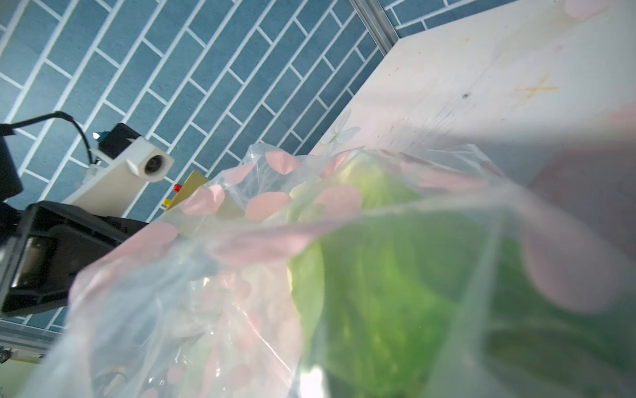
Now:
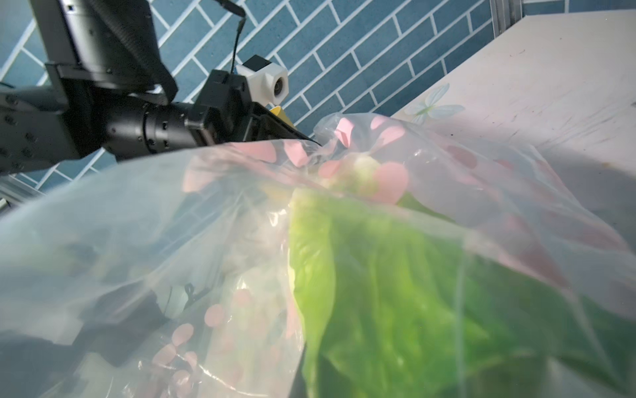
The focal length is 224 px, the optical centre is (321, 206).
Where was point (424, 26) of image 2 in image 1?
[320, 66]
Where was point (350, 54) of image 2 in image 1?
[261, 105]
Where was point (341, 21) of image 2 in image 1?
[244, 81]
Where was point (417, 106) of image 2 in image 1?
[329, 135]
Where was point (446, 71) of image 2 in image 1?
[352, 97]
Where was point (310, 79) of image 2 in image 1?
[231, 136]
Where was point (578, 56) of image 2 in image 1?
[431, 64]
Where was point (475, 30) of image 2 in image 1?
[367, 58]
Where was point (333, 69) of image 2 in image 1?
[250, 121]
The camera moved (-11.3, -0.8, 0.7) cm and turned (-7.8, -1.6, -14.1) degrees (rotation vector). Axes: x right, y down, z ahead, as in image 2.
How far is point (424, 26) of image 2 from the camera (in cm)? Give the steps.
Same point in image 1: (320, 66)
Lens distortion: small, but non-square pixels can throw off triangulation
Estimated depth ≈ 43.3 cm
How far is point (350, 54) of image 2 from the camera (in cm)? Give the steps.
Same point in image 1: (261, 105)
Lens distortion: small, but non-square pixels can throw off triangulation
Estimated depth ≈ 44.6 cm
